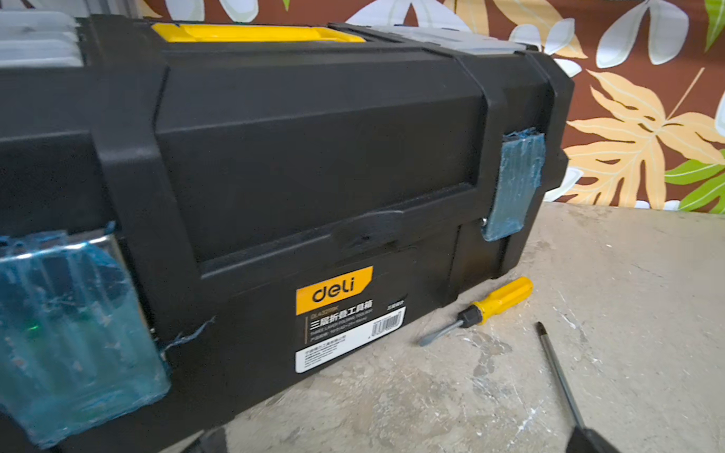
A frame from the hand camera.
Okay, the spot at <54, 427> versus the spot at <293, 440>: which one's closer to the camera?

The spot at <54, 427>

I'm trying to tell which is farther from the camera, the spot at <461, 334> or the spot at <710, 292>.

The spot at <710, 292>

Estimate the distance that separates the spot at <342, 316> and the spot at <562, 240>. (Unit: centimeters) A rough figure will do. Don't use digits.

Thirty centimetres

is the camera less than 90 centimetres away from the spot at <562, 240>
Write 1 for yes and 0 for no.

1

